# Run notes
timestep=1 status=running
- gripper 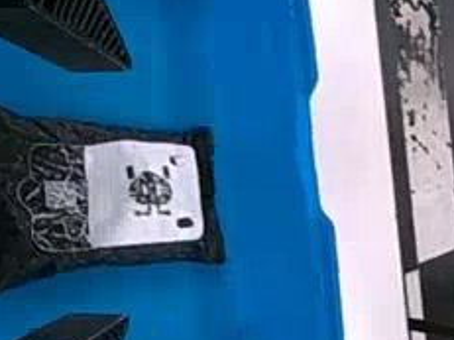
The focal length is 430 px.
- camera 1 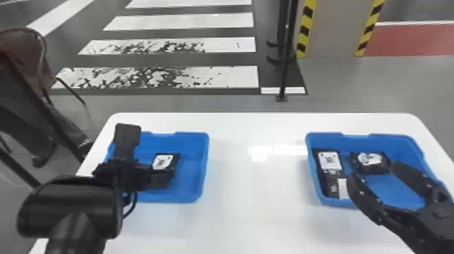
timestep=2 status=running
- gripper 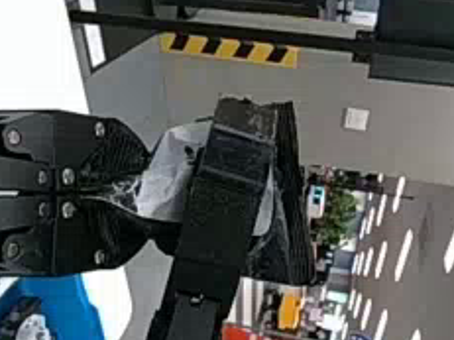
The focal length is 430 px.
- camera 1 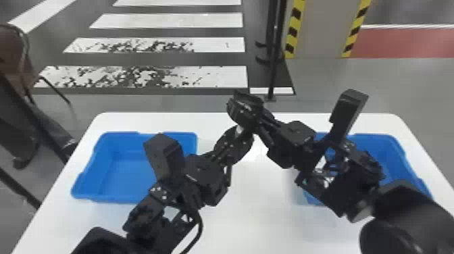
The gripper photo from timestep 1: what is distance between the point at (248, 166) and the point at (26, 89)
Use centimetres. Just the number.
13.7
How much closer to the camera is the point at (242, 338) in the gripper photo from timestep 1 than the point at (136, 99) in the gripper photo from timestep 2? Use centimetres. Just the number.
206.0
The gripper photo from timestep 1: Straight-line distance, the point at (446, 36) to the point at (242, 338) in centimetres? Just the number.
217.3
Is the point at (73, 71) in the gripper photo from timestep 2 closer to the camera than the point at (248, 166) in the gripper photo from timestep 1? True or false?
false
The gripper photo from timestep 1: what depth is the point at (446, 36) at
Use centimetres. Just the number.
200.6
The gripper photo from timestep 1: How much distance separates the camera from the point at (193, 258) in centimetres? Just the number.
28.6
